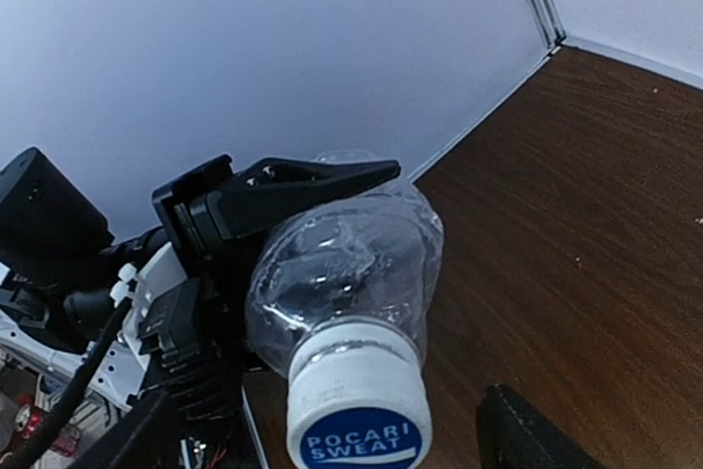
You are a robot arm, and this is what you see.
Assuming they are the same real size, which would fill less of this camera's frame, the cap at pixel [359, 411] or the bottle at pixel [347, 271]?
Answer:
The bottle
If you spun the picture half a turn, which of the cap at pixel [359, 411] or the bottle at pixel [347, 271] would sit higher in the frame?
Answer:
The cap
